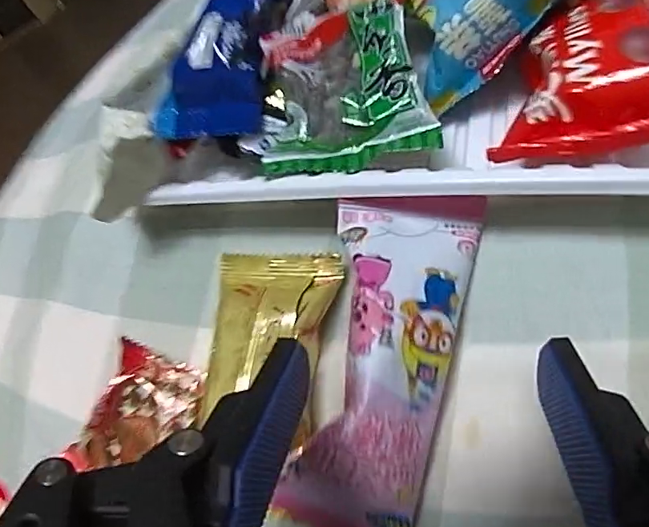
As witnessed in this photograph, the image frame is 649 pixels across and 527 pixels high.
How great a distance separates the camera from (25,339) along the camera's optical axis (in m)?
0.234

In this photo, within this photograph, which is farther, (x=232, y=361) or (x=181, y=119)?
(x=181, y=119)

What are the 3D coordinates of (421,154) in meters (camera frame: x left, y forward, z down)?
(-0.035, 0.174, -0.040)

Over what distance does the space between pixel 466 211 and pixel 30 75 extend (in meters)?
2.428

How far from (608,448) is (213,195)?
0.146 meters

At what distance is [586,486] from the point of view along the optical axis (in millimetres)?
74

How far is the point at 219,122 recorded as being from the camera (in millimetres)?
188

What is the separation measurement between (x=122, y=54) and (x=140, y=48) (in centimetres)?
2.3

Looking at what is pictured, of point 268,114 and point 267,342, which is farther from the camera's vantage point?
point 268,114

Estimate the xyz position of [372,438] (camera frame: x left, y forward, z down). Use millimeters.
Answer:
(-11, 118, 44)

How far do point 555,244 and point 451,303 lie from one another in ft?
0.132

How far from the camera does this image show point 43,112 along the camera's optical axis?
1.594 meters

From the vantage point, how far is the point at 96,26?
176.0 cm

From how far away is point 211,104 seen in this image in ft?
0.625

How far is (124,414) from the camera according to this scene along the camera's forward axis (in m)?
0.162

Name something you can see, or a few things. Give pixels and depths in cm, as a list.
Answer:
- pink packet (398, 373): 12.3 cm

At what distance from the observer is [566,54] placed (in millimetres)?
125
